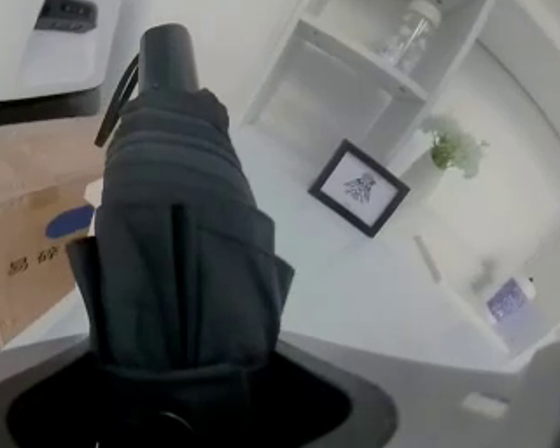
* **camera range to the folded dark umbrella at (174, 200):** 3.1 in.
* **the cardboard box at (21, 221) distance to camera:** 9.0 in.
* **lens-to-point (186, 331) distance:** 3.0 in.
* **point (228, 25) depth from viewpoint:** 24.3 in.
